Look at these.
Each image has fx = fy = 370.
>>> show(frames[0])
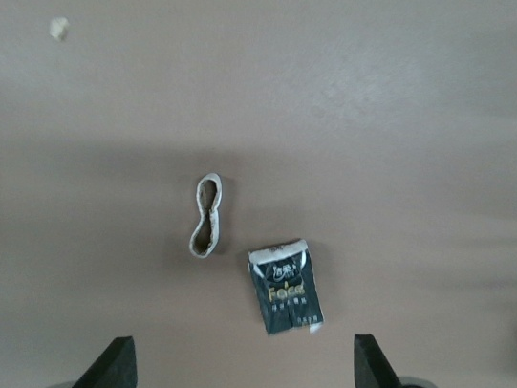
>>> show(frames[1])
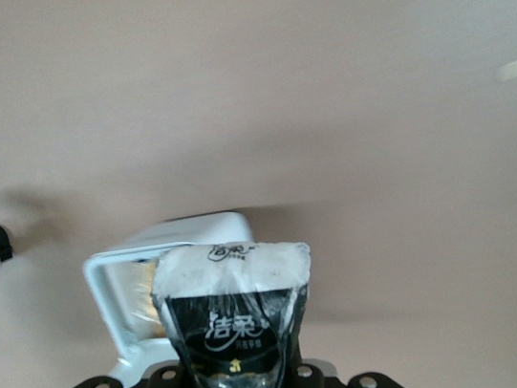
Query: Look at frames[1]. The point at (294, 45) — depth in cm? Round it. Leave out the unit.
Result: 38
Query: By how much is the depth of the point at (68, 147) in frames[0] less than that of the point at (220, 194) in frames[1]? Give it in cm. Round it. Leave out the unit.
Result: 12
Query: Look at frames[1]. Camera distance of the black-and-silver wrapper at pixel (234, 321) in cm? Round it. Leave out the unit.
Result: 11
